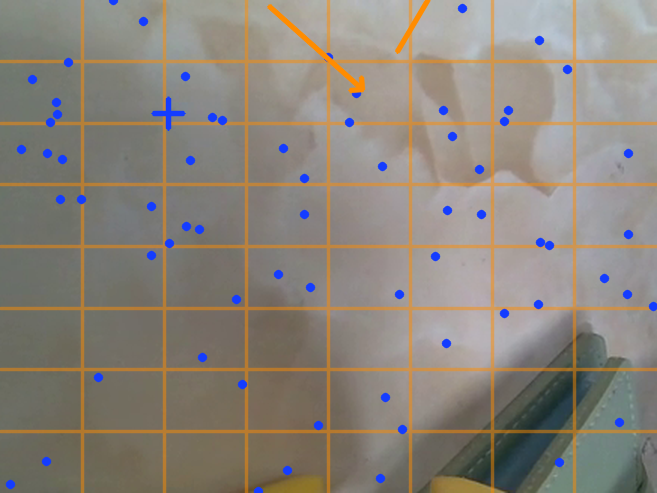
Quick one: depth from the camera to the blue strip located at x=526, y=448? around 119 mm
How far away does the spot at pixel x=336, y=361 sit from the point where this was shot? around 92 mm
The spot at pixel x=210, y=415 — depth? around 80 mm
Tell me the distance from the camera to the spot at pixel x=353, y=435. around 97 mm
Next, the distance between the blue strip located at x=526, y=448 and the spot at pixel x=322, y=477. around 50 mm
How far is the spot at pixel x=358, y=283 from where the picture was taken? around 93 mm
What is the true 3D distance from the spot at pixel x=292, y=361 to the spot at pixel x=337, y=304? around 11 mm
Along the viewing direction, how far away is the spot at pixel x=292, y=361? around 87 mm
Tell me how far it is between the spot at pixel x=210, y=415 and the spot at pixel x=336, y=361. around 22 mm
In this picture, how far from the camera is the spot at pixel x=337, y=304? around 91 mm
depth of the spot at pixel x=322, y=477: around 94 mm
